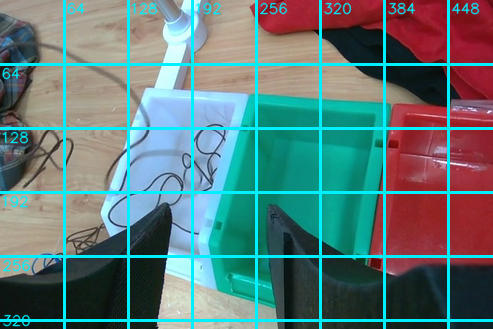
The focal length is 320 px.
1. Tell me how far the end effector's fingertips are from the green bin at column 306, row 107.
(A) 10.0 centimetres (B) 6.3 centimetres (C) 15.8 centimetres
(C)
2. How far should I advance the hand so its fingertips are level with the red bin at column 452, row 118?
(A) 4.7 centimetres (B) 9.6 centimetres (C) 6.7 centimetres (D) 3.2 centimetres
(B)
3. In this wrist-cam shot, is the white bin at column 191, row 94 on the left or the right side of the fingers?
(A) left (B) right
(A)
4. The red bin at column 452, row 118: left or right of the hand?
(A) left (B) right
(B)
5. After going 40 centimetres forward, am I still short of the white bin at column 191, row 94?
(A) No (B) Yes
(A)
